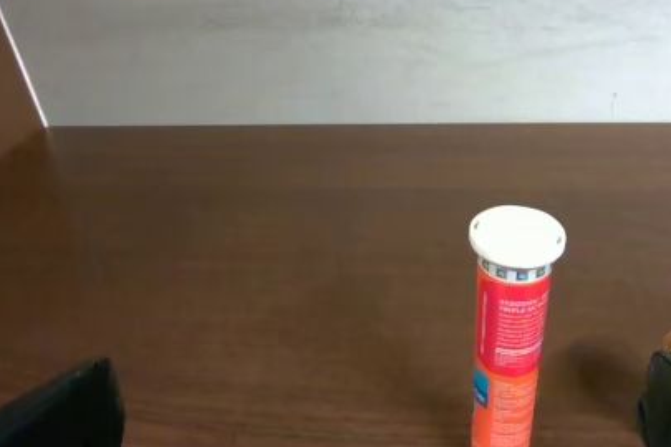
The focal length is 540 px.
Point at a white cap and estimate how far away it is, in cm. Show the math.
Pixel: (519, 239)
Edge pixels: (469, 236), (565, 236)
Size in the image = 565 − 469 = 96 px
Actual size ≈ 3.3 cm
Depth = focal length × actual size / size in the image = 540 × 3.3 / 96 = 18.6 cm
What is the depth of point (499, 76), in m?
0.59
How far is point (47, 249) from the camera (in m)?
0.46
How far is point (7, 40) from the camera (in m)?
0.65
